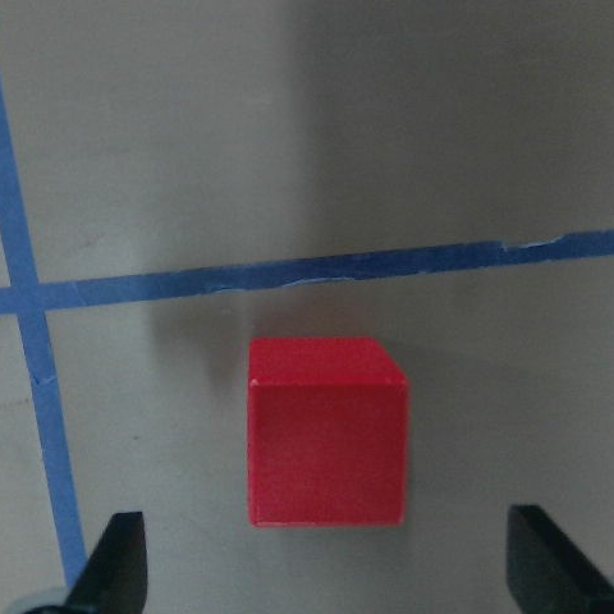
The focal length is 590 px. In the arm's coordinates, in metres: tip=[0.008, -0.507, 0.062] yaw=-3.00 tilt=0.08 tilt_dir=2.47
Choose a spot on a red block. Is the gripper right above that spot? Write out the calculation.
Red block: at (328, 399)
Spot straight below the gripper: (313, 486)
Offset right in the picture ≈ 0.004 m
Offset up in the picture ≈ 0.028 m
Picture right, in the arm's axes = (cos(yaw), sin(yaw)) = (cos(-3.00), sin(-3.00)) = (-0.990, -0.141)
Picture up, in the arm's axes = (-sin(yaw), cos(yaw)) = (0.141, -0.990)
Move = offset right × picture right + offset up × picture up = 0.004 × (-0.990, -0.141) + 0.028 × (0.141, -0.990) = (0.000, -0.028) m
Goal = tip + move = (0.008, -0.507) + (0.000, -0.028) = (0.008, -0.535) m
Length of the move = √(0.000² + (-0.028)²) = 0.028 m
Lined up (within 0.02 m)? 0.028 ≥ 0.02, so no
